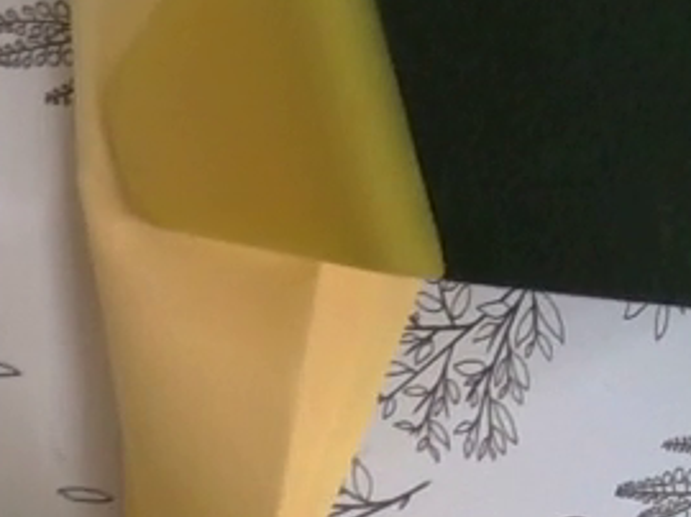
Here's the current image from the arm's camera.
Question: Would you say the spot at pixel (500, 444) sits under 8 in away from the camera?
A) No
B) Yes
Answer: B) Yes

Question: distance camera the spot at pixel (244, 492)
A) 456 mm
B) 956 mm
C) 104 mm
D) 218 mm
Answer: C) 104 mm

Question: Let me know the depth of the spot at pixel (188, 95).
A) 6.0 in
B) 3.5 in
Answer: B) 3.5 in

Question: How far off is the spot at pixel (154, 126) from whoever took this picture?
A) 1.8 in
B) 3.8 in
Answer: B) 3.8 in

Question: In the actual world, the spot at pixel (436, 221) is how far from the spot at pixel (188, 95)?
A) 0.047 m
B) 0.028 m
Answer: B) 0.028 m

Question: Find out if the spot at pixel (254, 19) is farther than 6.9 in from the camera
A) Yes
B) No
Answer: B) No

